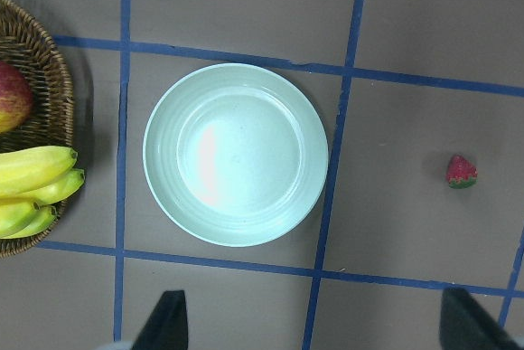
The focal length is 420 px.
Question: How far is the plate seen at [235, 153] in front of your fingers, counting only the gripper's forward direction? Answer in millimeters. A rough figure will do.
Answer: roughly 315 mm

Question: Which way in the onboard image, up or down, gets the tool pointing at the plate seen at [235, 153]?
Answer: up

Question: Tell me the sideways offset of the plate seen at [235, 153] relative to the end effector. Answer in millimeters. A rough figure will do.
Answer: 71 mm left

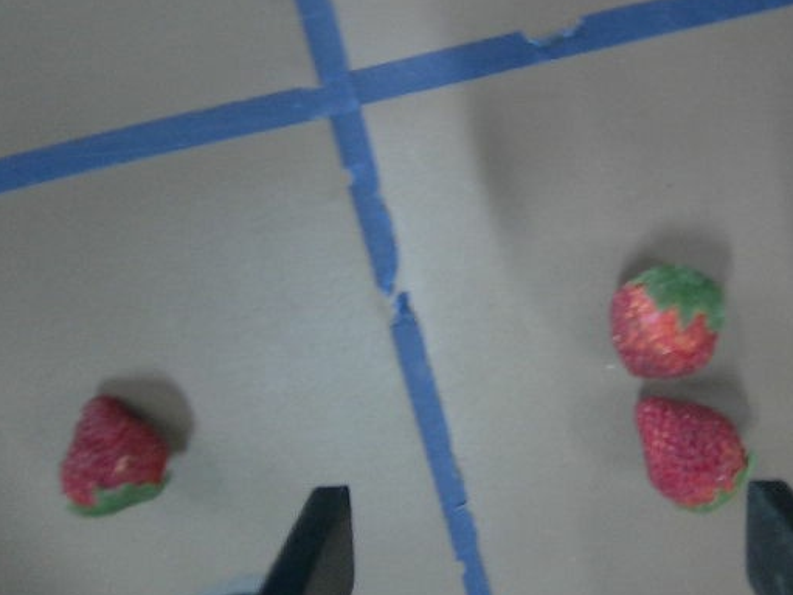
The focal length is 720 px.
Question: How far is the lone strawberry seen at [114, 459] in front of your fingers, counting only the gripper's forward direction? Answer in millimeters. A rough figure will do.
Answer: roughly 56 mm

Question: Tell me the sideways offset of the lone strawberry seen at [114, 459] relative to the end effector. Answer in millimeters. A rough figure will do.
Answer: 128 mm left

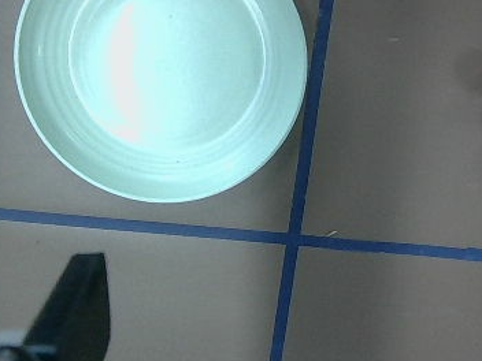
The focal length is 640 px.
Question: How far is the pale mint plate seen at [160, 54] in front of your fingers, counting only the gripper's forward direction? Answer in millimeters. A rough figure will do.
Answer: roughly 295 mm

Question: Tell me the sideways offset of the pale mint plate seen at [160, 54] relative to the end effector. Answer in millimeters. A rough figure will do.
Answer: 82 mm left

